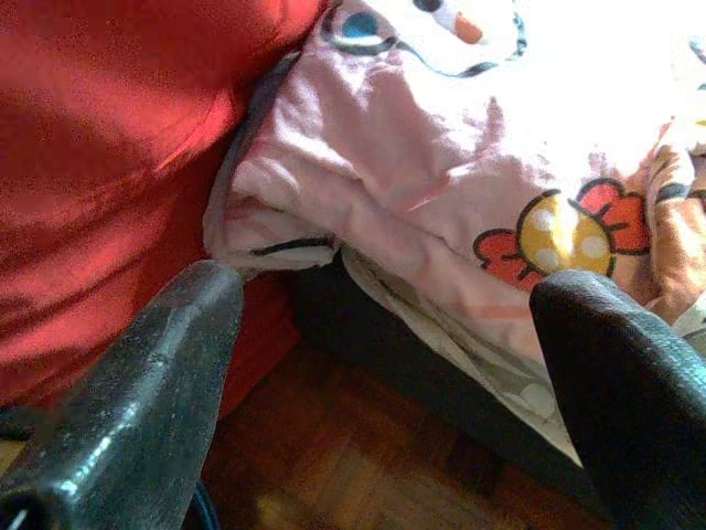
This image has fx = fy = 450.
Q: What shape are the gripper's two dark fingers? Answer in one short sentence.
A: They are long and taper to rounded tips.
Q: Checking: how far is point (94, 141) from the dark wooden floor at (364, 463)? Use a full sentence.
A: The actual distance between point (94, 141) and the dark wooden floor at (364, 463) is close to 531 millimetres.
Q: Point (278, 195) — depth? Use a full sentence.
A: Point (278, 195) has a depth from the camera of 337 millimetres.
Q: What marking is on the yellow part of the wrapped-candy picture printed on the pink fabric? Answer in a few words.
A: Pale polka dots
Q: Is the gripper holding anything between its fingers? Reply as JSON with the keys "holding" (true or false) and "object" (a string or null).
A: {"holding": false, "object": null}
